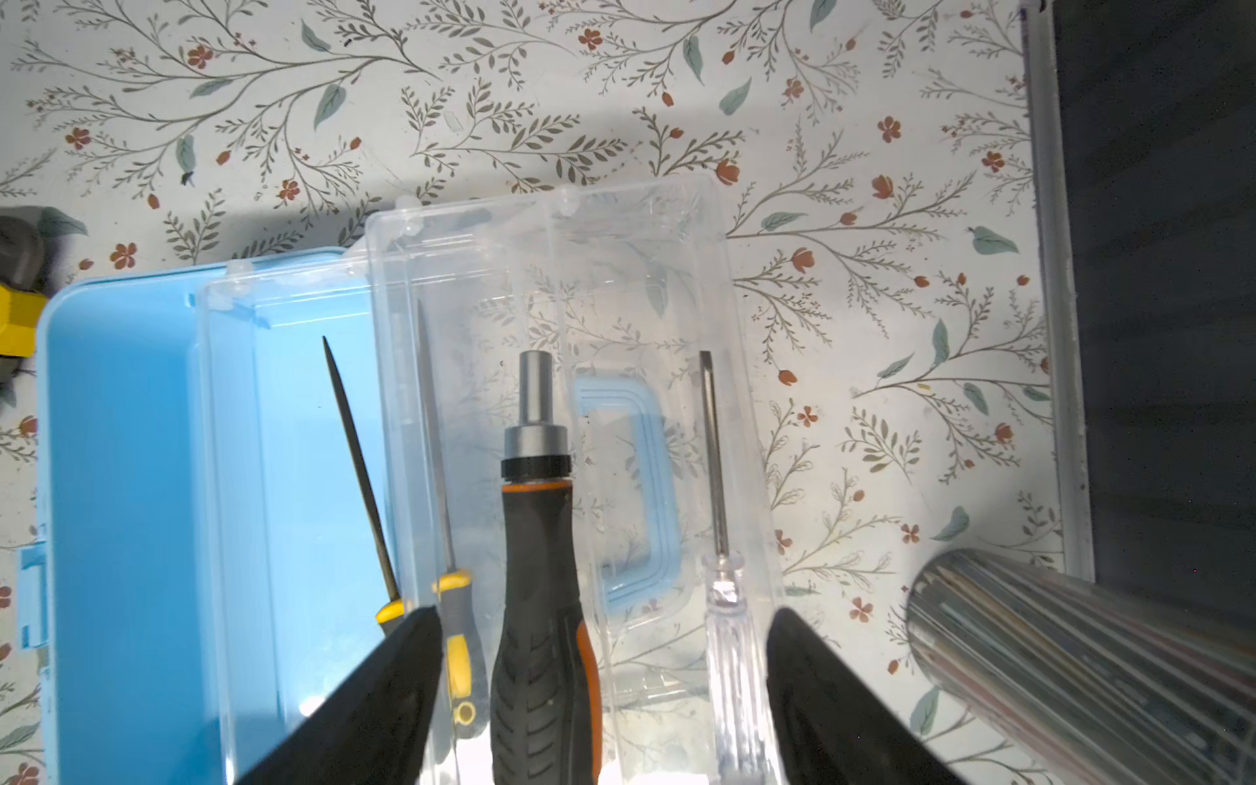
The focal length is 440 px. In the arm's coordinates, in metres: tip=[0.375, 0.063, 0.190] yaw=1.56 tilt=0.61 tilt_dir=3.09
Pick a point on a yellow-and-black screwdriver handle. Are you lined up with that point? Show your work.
Yellow-and-black screwdriver handle: pixel (464, 649)
Where the gripper would land, going straight down: (592, 515)
Offset right in the picture ~ -0.053 m
Offset up in the picture ~ -0.040 m
Picture right, in the arm's axes = (cos(yaw), sin(yaw)) = (cos(1.56), sin(1.56)) = (0.011, 1.000)
Picture up, in the arm's axes = (-sin(yaw), cos(yaw)) = (-1.000, 0.011)
Move = offset right * picture right + offset up * picture up = -0.053 * (0.011, 1.000) + (-0.040) * (-1.000, 0.011) = (0.039, -0.053) m
Goal = tip + move = (0.375, 0.063) + (0.039, -0.053) = (0.414, 0.010) m
Distance to move = sqrt(0.039**2 + (-0.053)**2) = 0.066 m
Lined up (within 0.02 m)? 0.066 >= 0.02, so no
